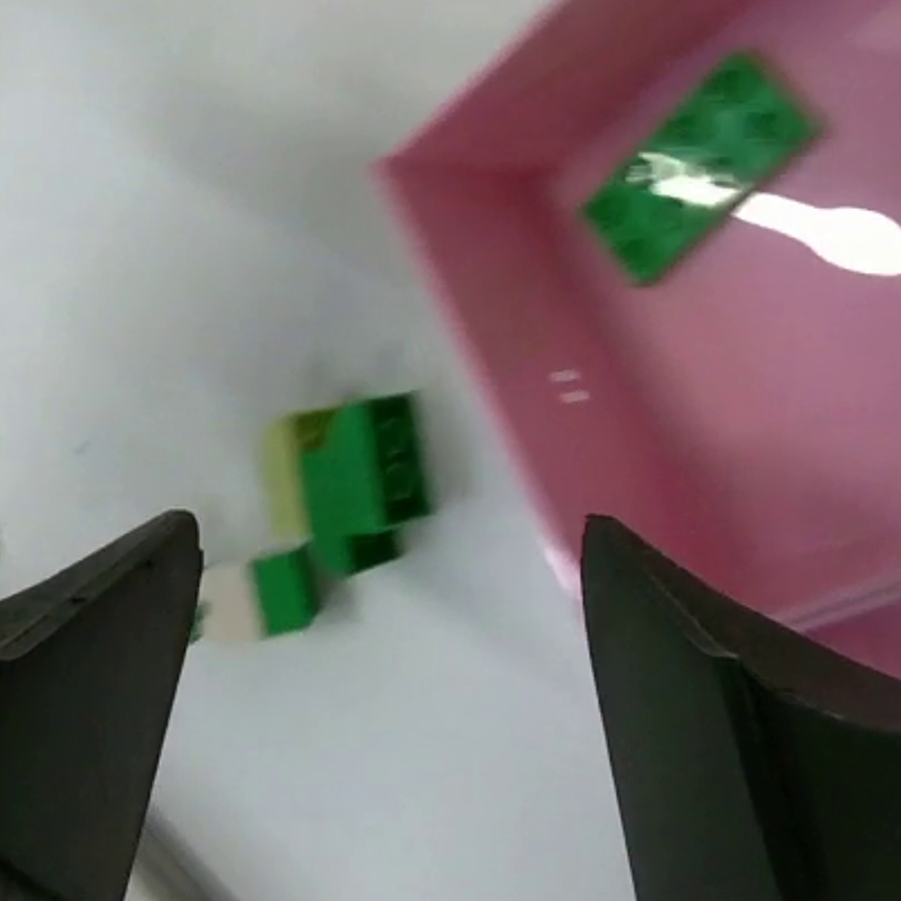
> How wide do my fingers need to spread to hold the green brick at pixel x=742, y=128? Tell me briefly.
About 0.031 m, judging by the image.
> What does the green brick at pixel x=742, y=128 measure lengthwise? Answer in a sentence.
That's around 0.062 m.
